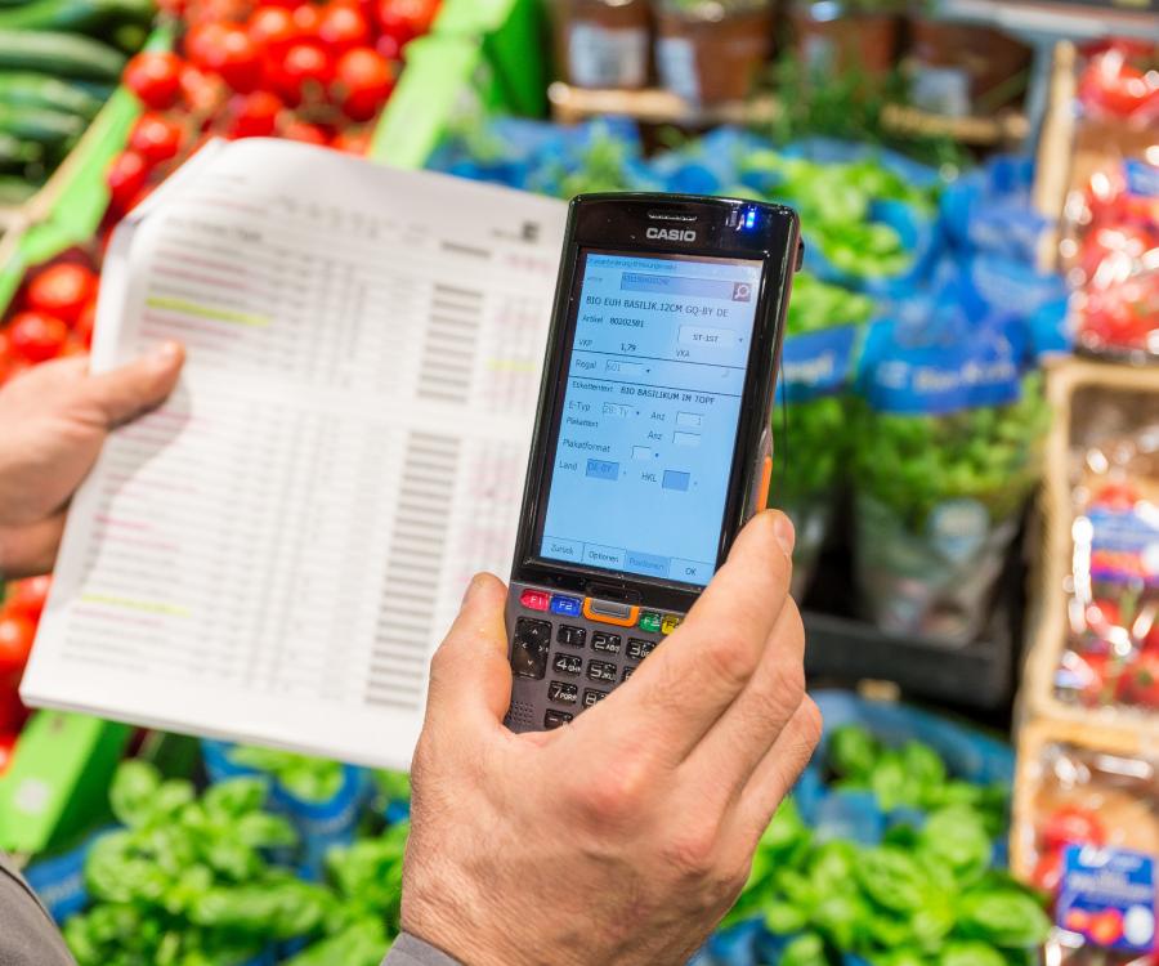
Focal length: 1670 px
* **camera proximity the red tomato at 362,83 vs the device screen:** device screen
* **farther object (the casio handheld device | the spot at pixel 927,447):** spot at pixel 927,447
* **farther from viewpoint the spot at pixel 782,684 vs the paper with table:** paper with table
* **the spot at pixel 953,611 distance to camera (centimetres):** 70.0
